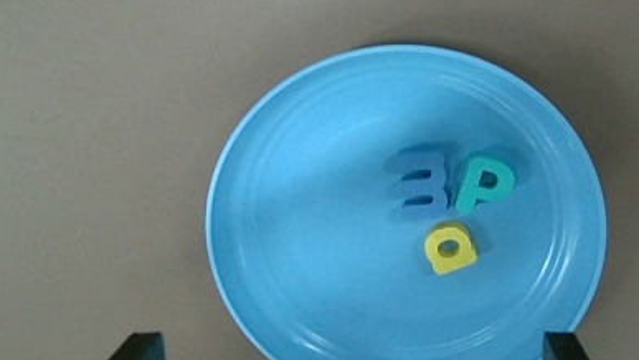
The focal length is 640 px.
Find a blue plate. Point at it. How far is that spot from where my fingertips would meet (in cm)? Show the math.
Where the fingertips would meet: at (356, 346), depth ≈ 16.4 cm
Blue plate: at (327, 279), depth ≈ 34.2 cm
Ahead = object depth - fingertip depth = 34.2 - 16.4 = 17.8 cm
Right of the fingertips ≈ -2.6 cm
Down from the fingertips ≈ 3.1 cm
Straight-line distance = √(ahead² + right² + down²) = √(17.8² + (-2.6)² + 3.1²) = 18.3 cm
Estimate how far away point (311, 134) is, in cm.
32.0
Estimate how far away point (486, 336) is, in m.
0.341
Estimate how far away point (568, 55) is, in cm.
31.5
